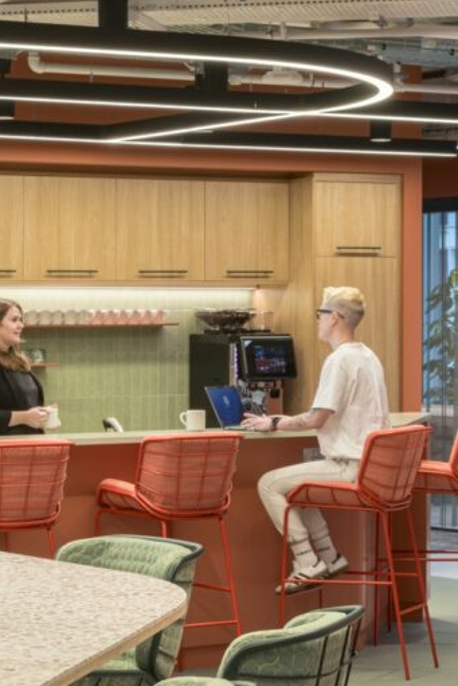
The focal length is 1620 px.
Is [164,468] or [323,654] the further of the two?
[164,468]

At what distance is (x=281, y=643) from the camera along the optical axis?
120 inches

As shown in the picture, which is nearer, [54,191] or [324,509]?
[324,509]

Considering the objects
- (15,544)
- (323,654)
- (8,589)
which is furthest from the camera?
(15,544)

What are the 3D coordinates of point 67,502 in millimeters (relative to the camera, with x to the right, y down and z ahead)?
(-785, 775, 7876)

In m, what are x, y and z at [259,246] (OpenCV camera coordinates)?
(0.23, -0.71, 12.00)

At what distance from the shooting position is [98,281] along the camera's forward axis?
1137 centimetres

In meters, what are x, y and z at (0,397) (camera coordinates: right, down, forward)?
(-1.16, 0.28, 8.17)

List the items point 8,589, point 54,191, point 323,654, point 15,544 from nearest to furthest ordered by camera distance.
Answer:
point 323,654 < point 8,589 < point 15,544 < point 54,191

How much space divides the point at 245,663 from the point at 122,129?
620 cm

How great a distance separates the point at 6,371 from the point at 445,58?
4210 mm

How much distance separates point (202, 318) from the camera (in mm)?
11926

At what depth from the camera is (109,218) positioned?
1142cm

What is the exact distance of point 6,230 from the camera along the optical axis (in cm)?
1106

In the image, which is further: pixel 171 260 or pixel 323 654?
pixel 171 260

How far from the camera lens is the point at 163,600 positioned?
12.4ft

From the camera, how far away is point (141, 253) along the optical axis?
11544mm

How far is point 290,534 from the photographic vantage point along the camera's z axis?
8.29 metres

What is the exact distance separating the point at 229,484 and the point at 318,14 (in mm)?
2323

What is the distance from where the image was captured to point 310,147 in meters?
10.0

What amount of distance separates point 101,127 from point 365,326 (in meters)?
3.53

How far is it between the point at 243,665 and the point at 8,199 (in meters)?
8.32

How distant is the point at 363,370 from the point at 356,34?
2044 millimetres
